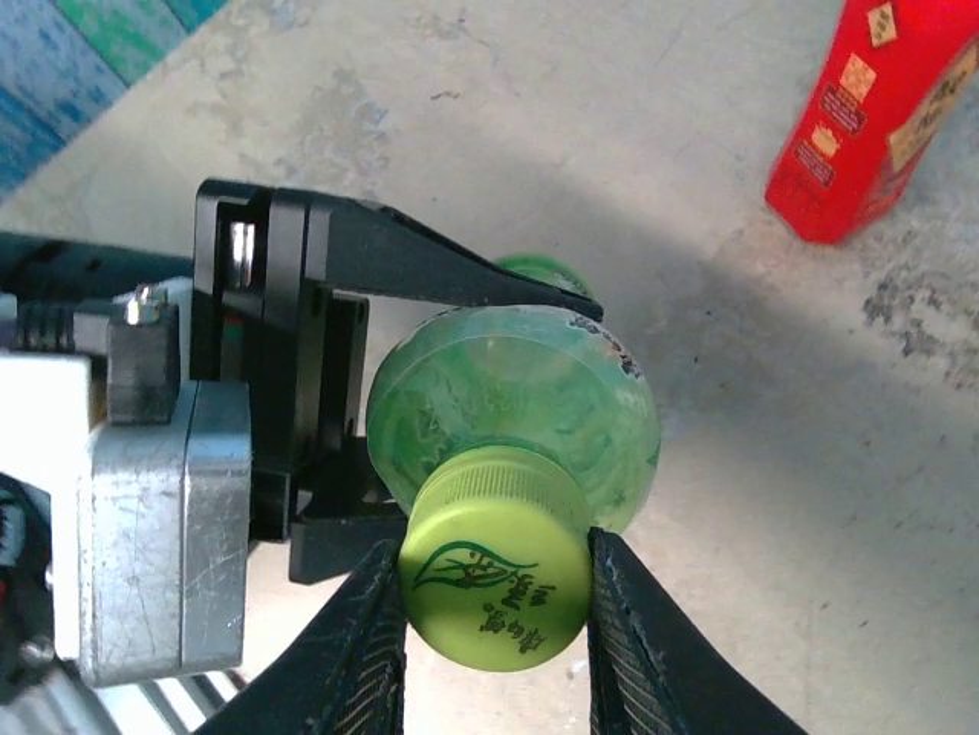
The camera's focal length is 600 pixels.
Query: need width of the yellow-green cap located at (x=494, y=565)
a: 0.6 inches
b: 1.8 inches
c: 3.1 inches
d: 1.1 inches
Result: d
Query: The red bottle located at (x=903, y=62) or the yellow-green cap located at (x=494, y=565): which one is farther away from the camera?
a: the yellow-green cap
b: the red bottle
Result: b
Query: Tell me the distance between the yellow-green cap located at (x=494, y=565) and the red bottle located at (x=903, y=62).
a: 5.1 inches
b: 10.7 inches
Result: b
